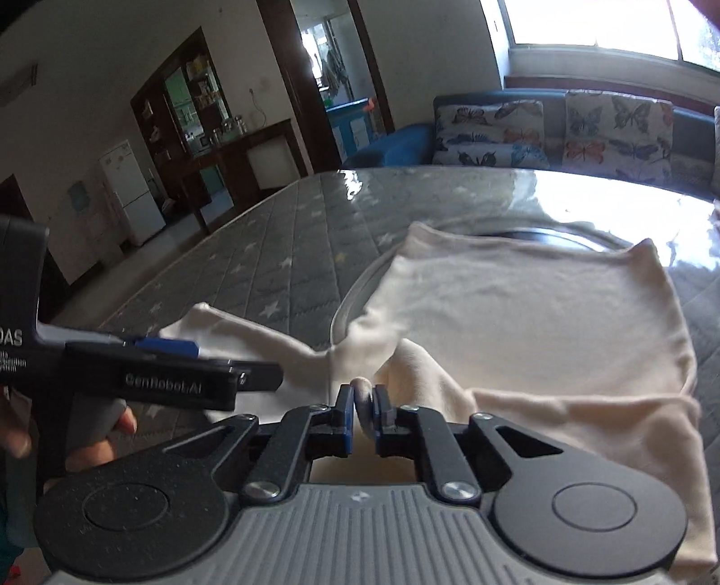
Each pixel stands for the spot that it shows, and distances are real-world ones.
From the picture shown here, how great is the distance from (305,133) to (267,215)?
8.118 feet

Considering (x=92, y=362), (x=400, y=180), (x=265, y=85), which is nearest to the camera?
(x=92, y=362)

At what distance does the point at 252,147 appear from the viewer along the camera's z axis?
2659 millimetres

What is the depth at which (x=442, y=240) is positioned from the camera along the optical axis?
367mm

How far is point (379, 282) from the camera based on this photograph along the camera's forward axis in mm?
342

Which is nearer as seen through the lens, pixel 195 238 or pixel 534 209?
pixel 534 209

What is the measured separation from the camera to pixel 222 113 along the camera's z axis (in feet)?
10.205

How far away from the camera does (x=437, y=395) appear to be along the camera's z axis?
17.1 cm

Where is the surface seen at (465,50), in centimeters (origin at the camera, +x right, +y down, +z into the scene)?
(64.0, -159.6, 150.8)

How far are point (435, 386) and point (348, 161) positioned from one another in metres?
1.540

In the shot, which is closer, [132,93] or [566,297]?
[566,297]

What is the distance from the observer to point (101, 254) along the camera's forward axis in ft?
12.467

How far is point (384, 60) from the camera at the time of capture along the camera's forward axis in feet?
5.970

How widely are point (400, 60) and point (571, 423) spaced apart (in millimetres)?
2365

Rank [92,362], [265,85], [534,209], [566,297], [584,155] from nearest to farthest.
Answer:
[92,362] → [566,297] → [534,209] → [584,155] → [265,85]

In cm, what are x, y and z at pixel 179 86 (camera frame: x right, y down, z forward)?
(-251.5, -311.5, 333.7)

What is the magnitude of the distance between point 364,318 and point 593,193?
412 millimetres

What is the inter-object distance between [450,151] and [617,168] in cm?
91.9

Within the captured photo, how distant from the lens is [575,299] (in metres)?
0.247

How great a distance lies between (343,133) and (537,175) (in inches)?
134.14

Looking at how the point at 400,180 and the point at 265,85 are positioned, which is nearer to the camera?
the point at 400,180

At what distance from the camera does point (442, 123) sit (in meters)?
1.714

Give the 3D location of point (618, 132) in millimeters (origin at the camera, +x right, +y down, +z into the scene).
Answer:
(1295, -897, 1122)
